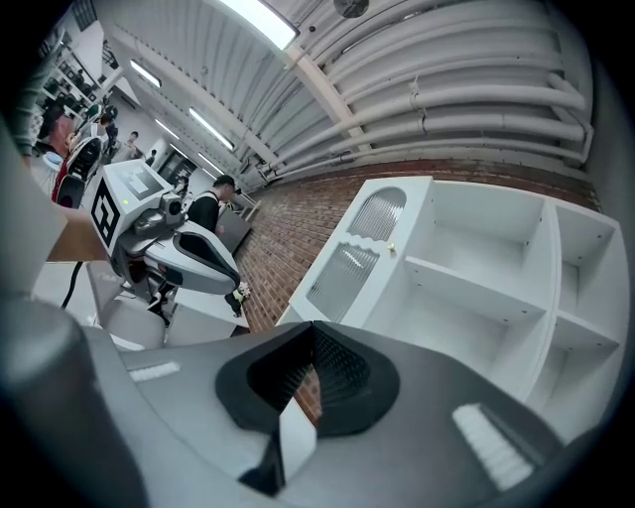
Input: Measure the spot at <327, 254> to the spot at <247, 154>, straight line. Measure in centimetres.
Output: 368.3
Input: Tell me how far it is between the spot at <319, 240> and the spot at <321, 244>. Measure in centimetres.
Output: 5.4
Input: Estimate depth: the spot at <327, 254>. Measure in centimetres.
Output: 58.0
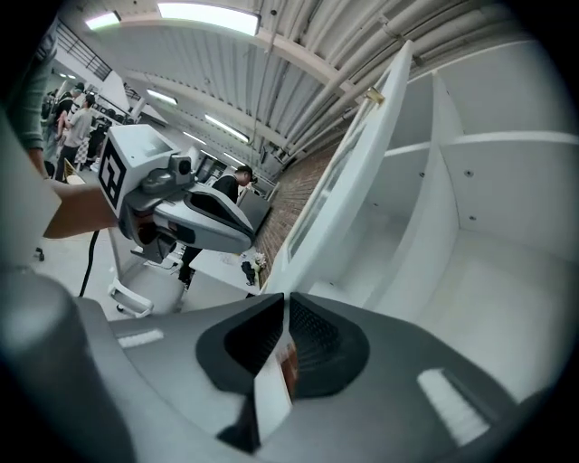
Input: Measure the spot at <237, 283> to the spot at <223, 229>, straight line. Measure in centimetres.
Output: 110.8
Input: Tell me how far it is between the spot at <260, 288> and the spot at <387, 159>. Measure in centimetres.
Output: 130.1
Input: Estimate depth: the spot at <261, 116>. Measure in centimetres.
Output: 221.2
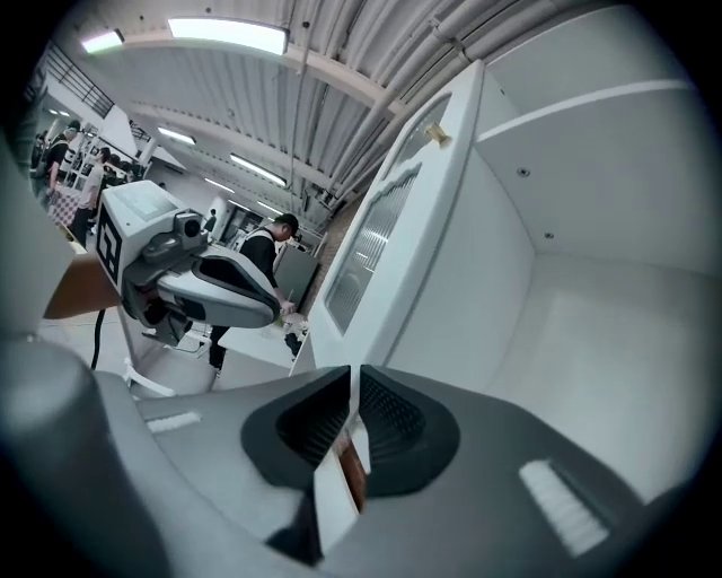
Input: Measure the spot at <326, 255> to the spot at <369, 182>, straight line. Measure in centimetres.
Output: 112.3
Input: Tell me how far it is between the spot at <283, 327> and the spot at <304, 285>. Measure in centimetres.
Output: 101.5
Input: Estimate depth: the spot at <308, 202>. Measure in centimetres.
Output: 360.2
